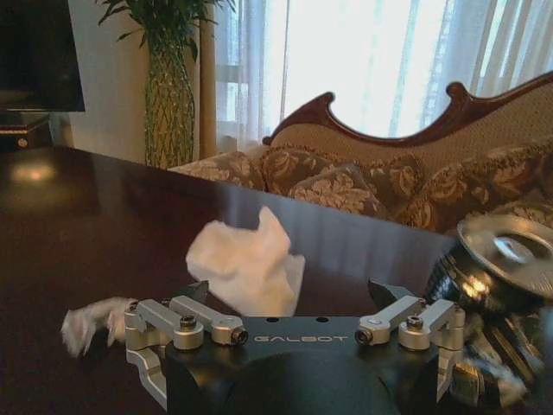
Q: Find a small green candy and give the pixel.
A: Small green candy not visible
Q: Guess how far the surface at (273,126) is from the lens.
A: Around 243 cm
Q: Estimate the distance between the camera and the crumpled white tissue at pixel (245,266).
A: Around 25 cm
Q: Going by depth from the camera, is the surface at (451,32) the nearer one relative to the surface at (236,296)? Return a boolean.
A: False
